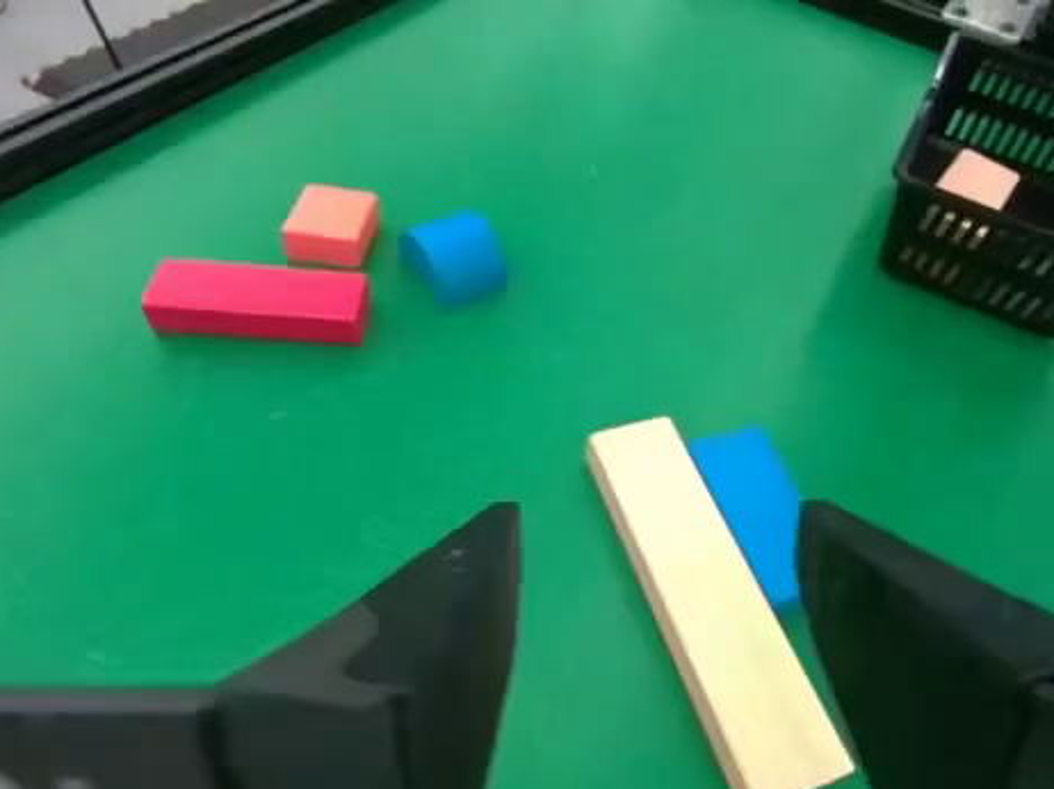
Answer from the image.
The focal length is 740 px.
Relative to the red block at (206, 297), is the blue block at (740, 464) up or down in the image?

down

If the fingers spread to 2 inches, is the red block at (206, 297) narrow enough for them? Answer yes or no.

yes

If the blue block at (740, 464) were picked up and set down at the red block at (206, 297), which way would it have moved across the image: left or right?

left

